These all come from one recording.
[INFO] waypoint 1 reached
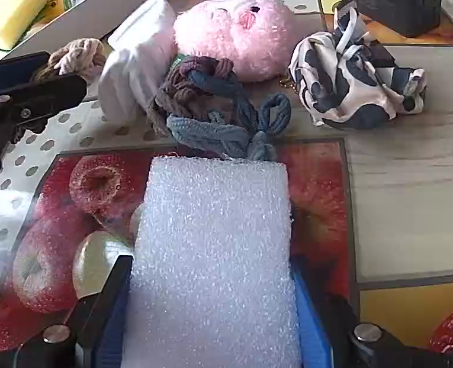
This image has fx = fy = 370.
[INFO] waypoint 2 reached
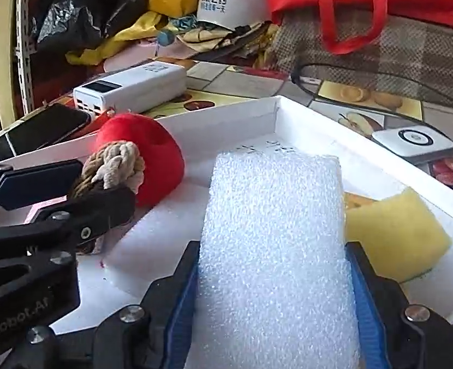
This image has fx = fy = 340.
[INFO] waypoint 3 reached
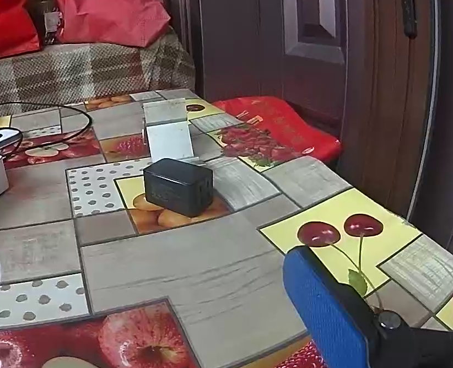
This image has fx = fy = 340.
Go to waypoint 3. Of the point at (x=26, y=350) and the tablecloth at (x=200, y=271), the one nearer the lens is the point at (x=26, y=350).
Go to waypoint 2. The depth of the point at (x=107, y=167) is 6 inches.
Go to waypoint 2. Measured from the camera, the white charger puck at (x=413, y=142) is 12 inches away.
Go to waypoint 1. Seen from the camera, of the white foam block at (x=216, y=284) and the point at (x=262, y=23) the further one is the point at (x=262, y=23).
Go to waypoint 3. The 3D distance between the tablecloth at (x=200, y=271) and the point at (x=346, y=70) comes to 21 inches.
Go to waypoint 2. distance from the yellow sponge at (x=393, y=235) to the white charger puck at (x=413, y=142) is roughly 8 inches
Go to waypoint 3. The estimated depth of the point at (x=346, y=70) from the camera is 25 inches.
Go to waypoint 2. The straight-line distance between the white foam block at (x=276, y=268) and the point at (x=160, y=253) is 4 inches.
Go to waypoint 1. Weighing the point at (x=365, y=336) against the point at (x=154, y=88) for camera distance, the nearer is the point at (x=365, y=336).
